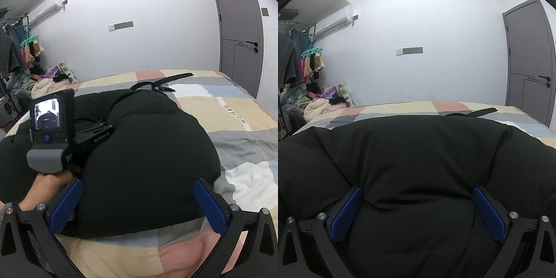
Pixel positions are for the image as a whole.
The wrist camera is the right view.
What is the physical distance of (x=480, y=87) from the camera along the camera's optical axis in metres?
1.59

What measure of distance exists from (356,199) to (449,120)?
11.7 centimetres

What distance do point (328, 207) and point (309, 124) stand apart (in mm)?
990

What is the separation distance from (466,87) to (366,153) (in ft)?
5.95

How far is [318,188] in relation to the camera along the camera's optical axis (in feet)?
0.31

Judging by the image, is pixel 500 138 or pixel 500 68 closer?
pixel 500 138

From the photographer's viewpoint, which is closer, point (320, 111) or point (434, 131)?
point (434, 131)

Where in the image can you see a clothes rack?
(312, 28)

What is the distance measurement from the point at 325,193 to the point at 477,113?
26.25 inches

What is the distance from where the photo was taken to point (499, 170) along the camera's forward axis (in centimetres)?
10.2

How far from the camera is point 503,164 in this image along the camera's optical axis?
0.10 m

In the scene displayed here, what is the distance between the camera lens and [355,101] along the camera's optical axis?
5.814 feet

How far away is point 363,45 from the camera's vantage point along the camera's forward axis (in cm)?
138.1

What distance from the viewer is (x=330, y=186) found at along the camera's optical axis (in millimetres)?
101

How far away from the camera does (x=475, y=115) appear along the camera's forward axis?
0.58m

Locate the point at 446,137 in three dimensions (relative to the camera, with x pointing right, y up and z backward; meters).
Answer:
(0.027, 0.002, -0.121)

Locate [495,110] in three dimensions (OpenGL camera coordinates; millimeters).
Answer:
(470, 180, -679)

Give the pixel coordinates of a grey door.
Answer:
(530, 63)

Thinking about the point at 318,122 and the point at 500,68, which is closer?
the point at 318,122
